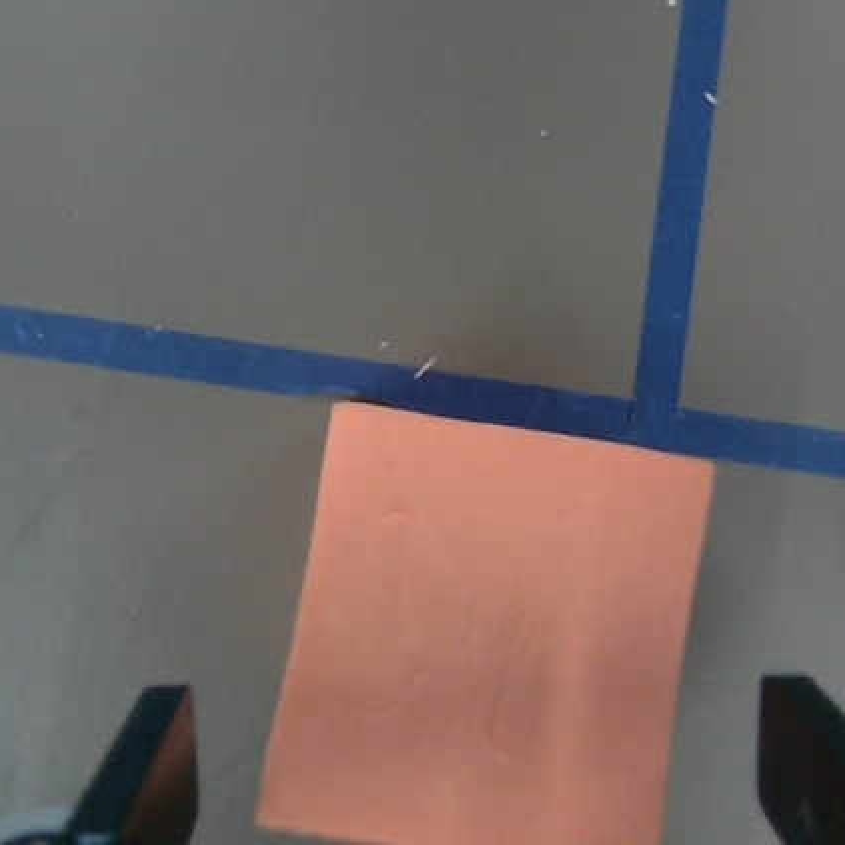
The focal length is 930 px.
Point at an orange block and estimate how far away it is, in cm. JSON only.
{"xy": [484, 670], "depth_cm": 13.7}
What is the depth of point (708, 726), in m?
0.196
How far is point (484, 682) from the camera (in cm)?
13.7
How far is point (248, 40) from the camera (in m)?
0.200
